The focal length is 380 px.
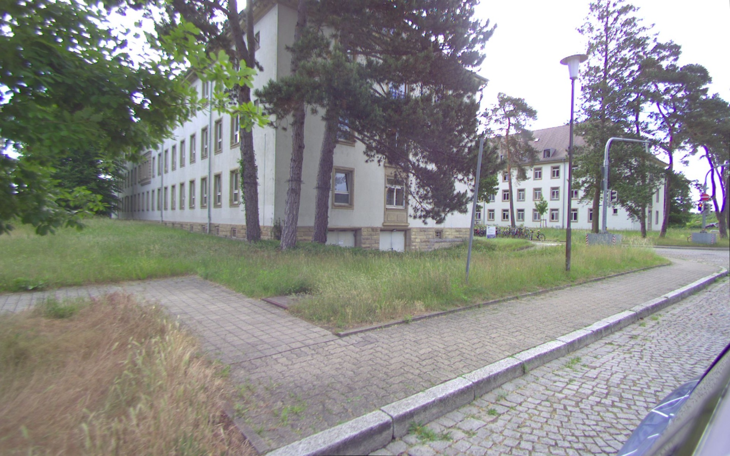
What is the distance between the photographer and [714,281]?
424 inches

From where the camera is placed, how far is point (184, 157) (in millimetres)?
30709

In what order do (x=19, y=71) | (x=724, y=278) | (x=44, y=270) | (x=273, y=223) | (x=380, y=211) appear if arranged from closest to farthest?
(x=19, y=71) < (x=44, y=270) < (x=724, y=278) < (x=273, y=223) < (x=380, y=211)

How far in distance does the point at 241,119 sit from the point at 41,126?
1.56m

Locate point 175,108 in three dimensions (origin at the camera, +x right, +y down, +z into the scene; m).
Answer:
(-1.70, -1.03, 3.48)

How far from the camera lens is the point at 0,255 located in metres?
8.63

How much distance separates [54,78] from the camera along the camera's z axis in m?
2.75

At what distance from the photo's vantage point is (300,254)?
10.9 meters

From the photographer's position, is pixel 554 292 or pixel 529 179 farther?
pixel 529 179

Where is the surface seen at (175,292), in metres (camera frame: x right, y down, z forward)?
(-3.47, 1.24, 7.10)

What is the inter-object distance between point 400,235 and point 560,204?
4877cm

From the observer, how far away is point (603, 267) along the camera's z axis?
11.2 metres

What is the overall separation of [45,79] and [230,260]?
731 centimetres

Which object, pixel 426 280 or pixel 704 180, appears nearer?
pixel 426 280

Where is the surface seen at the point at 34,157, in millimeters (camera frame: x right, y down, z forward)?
(-3399, -667, 3943)

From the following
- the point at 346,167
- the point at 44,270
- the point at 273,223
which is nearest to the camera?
the point at 44,270

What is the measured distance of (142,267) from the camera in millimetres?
8586

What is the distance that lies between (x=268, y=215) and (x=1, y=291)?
1228cm

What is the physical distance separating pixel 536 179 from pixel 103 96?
232 ft

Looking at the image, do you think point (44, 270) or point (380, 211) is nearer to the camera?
point (44, 270)

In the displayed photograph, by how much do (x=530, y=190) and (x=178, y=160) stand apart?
56.7 meters

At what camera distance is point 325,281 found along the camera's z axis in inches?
262

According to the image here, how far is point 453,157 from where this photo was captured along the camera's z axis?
14166mm
